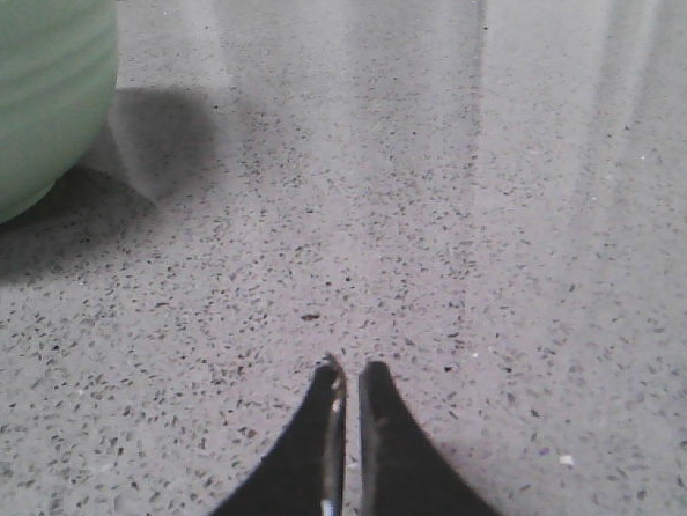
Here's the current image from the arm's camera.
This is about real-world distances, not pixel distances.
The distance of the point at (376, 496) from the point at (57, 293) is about 18.1 cm.
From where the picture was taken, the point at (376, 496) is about 7.0 cm away.
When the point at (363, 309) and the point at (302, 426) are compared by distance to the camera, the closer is the point at (302, 426).
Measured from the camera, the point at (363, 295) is 19.9 cm away.
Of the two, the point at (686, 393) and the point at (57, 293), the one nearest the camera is the point at (686, 393).
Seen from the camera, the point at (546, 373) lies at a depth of 16.7 cm.
